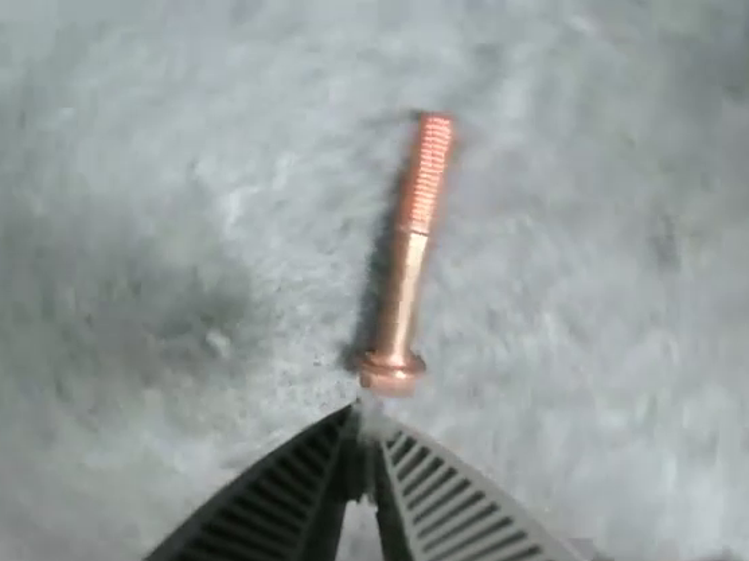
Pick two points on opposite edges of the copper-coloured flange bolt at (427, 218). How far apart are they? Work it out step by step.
Actual span ≈ 7.3 cm
Endpoints: (385, 395), (451, 121)
Span in the image = √((451 - 385)² + (395 - 121)²) = 282 px
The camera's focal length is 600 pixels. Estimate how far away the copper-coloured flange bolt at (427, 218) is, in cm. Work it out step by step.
Distance from the camera = focal length × actual span / span in the image = 600 × 7.3 / 282 = 15.5 cm
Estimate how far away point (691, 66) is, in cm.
14.1
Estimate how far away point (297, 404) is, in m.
0.179
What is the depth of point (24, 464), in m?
0.197
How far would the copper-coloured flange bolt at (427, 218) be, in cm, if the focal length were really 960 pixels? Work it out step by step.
Distance from the camera = focal length × actual span / span in the image = 960 × 7.3 / 282 = 24.9 cm
